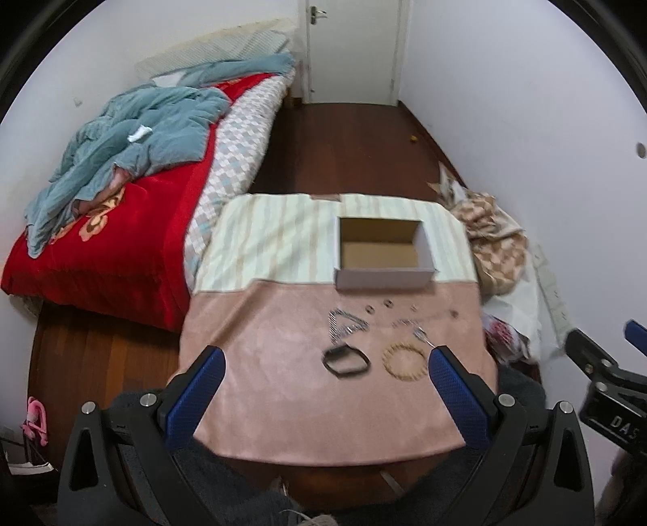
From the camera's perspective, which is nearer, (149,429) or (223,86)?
(149,429)

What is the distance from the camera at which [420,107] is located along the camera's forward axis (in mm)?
1598

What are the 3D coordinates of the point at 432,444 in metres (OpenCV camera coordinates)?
(0.178, 0.282, 0.311)

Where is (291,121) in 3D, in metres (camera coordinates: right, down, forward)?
(-0.283, -1.268, 1.764)

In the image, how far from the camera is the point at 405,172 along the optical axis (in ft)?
4.58

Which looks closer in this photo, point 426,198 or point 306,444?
point 306,444

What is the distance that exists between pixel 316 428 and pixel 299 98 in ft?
8.39

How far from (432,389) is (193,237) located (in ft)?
1.87

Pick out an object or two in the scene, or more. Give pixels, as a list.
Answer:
- black band (345, 360)

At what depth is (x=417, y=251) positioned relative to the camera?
0.50 m

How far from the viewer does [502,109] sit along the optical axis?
2.422ft

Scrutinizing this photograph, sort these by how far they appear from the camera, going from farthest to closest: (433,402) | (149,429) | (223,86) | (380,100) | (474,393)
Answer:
1. (380,100)
2. (223,86)
3. (433,402)
4. (474,393)
5. (149,429)

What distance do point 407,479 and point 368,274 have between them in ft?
2.50

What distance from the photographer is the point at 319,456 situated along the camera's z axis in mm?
310

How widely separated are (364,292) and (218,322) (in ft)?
0.91

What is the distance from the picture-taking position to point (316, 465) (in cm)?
30.2

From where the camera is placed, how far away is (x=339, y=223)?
18.82 inches

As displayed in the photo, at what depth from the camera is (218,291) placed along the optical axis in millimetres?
455
